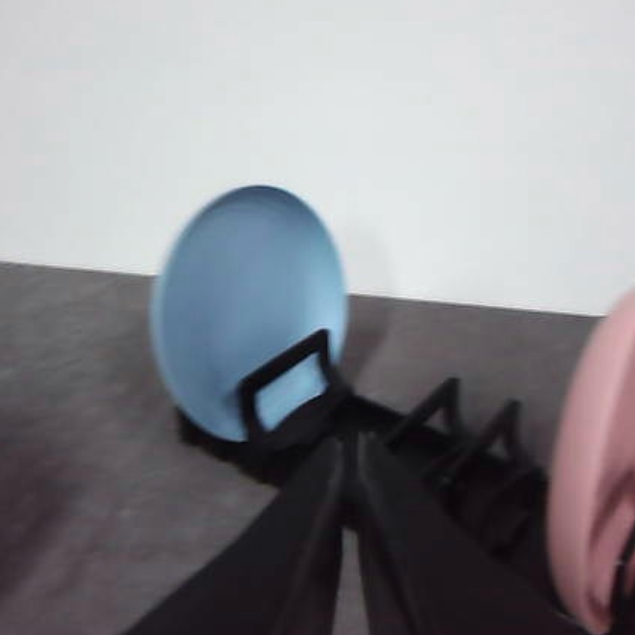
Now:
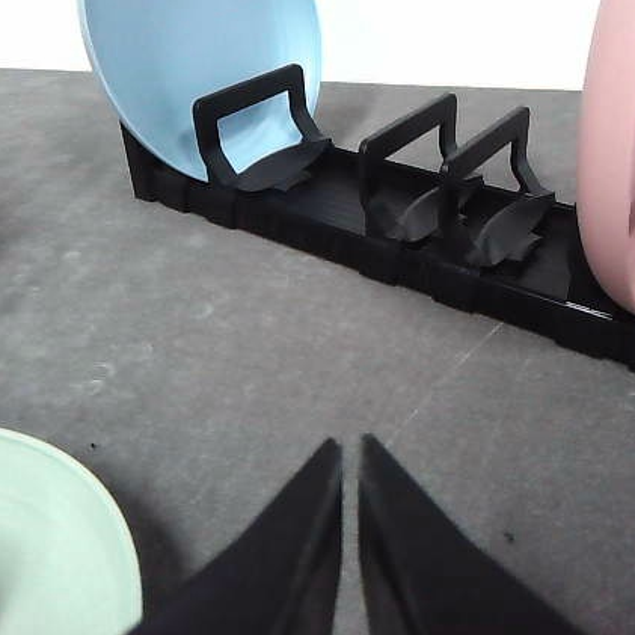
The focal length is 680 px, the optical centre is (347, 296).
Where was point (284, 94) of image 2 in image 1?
[312, 354]
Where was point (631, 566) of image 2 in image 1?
out of view
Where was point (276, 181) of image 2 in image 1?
[303, 436]
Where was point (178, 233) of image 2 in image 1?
[216, 487]
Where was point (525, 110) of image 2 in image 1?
[514, 402]
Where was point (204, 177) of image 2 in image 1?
[241, 438]
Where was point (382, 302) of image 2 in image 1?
hidden
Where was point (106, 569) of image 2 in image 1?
out of view
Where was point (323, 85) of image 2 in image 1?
[344, 298]
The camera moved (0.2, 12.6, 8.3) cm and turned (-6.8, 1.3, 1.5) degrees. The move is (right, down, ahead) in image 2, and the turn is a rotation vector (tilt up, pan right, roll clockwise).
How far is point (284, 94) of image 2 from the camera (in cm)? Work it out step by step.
Match in image 1: (312, 354)
Lens distortion: small
Without the rotation = (312, 354) rotated by (6.8, -1.3, -1.5) degrees = (297, 274)
Parallax in y = 274 - 94 = 180 px
Pixels from centre = 274 - 296 = -22 px
Depth = (focal length * move down - pixels from centre * move ahead) / parallax = (680 * 12.6 - (-22) * 8.3) / 180 = (8568 - (-182.6)) / 180 = 8750.6 / 180 = 48.6 cm
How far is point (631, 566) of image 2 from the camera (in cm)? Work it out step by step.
Match in image 1: out of view, so can't triangulate
Estimated depth ≈ 23.5 cm
